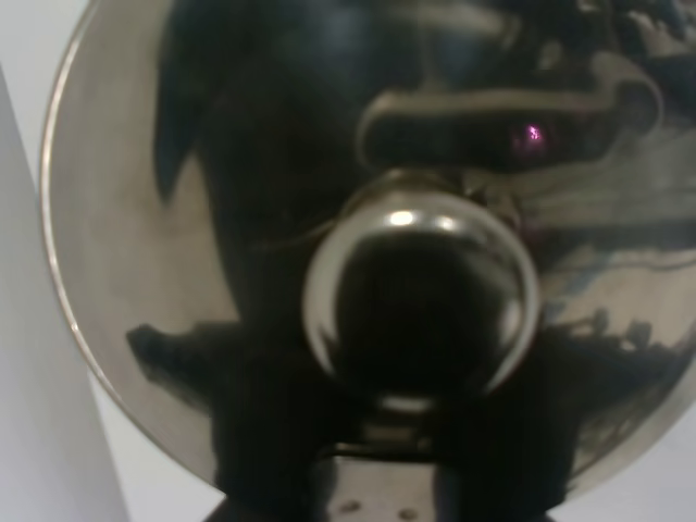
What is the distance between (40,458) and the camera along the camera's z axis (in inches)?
16.16

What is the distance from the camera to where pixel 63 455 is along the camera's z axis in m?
0.422

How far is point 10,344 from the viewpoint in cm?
39.1

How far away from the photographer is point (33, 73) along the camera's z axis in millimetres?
310

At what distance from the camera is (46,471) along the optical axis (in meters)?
0.415

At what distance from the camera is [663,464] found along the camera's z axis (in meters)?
0.215
